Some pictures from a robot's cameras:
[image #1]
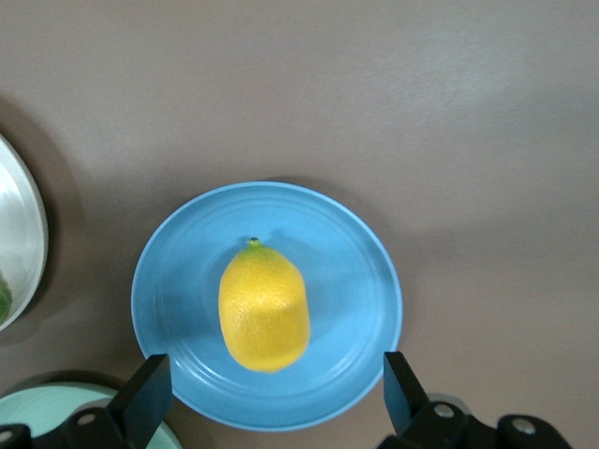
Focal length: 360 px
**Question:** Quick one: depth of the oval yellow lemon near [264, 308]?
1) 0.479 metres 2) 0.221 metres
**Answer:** 2) 0.221 metres

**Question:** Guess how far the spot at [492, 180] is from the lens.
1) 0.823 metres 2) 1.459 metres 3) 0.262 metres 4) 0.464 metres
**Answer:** 3) 0.262 metres

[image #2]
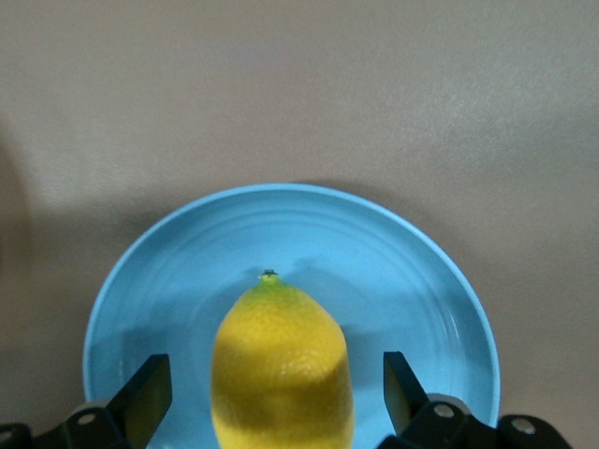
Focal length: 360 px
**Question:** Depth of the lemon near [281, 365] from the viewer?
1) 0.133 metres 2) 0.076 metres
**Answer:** 1) 0.133 metres

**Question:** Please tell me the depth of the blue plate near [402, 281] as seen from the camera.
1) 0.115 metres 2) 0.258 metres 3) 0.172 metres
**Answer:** 3) 0.172 metres

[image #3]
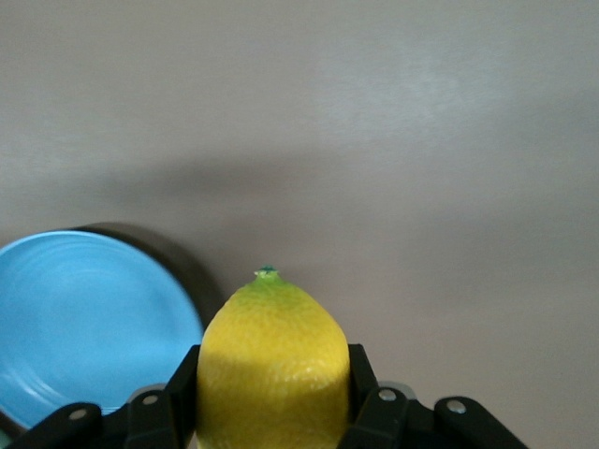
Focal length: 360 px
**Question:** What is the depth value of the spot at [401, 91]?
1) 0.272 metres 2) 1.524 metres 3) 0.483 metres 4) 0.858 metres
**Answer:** 1) 0.272 metres

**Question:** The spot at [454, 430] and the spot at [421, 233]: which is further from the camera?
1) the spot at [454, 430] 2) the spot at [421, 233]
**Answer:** 2) the spot at [421, 233]

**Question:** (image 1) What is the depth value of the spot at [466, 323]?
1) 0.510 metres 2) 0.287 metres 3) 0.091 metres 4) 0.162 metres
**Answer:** 2) 0.287 metres

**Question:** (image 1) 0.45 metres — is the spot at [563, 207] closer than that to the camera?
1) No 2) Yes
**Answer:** 2) Yes

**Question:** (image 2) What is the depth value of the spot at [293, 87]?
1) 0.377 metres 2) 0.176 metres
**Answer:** 2) 0.176 metres

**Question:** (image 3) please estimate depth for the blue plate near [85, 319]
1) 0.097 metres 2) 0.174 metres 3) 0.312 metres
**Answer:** 3) 0.312 metres

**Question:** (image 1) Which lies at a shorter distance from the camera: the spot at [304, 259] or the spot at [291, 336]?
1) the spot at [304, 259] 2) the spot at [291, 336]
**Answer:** 2) the spot at [291, 336]

